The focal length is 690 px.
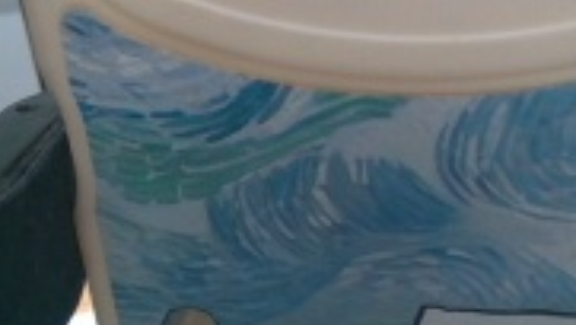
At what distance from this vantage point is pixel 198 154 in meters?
0.071

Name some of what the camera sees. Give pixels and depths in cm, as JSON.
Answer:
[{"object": "phone case", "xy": [421, 90], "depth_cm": 6.5}]

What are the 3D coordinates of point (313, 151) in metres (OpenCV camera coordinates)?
(0.003, -0.001, 0.070)

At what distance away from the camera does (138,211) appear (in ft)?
0.252

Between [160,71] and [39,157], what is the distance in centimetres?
1.7

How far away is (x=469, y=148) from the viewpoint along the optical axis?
0.069 m

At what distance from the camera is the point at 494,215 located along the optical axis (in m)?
0.074

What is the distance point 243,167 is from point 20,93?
1.396 meters

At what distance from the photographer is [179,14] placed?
6.3cm

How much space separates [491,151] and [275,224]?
0.024 metres

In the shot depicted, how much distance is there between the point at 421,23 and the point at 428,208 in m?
0.021

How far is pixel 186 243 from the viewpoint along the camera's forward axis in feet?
0.256

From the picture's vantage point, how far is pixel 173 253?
0.079 m

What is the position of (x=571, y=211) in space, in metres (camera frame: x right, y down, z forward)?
(0.030, 0.005, 0.073)

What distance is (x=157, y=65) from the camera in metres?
0.066
